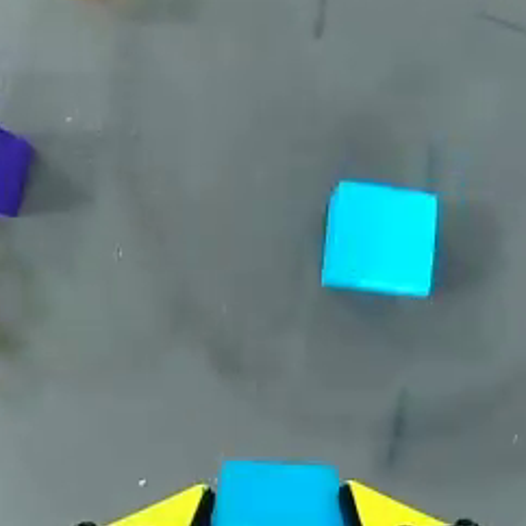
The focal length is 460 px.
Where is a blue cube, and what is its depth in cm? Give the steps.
Position in the image: (381, 229)
Edge pixels: (374, 292), (388, 187)
Size in the image = √((388 - 374)² + (292 - 187)²) = 106 px
Actual size ≈ 3.1 cm
Distance from the camera = focal length × actual size / size in the image = 460 × 3.1 / 106 = 13.5 cm
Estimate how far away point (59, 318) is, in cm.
15.7
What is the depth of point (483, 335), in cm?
15.9
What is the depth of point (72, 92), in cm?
15.1
